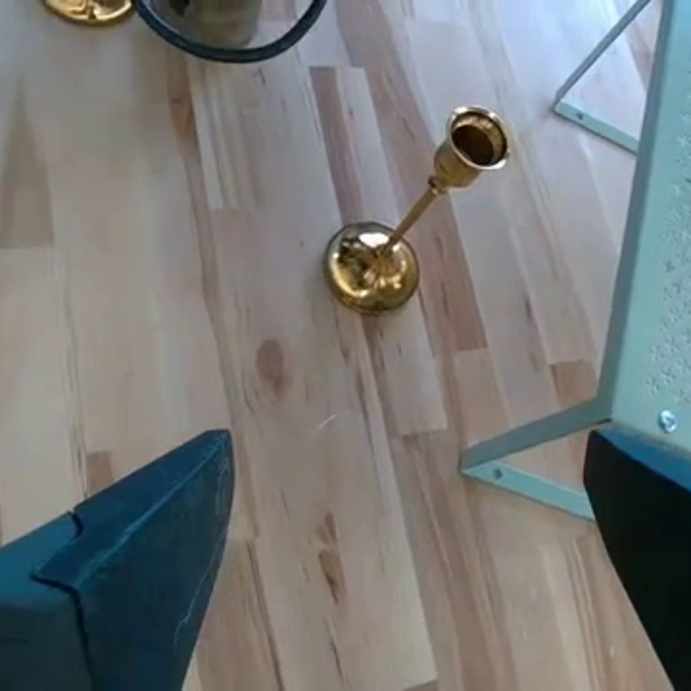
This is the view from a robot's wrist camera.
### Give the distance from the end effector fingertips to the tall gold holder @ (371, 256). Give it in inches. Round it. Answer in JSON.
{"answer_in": 12}

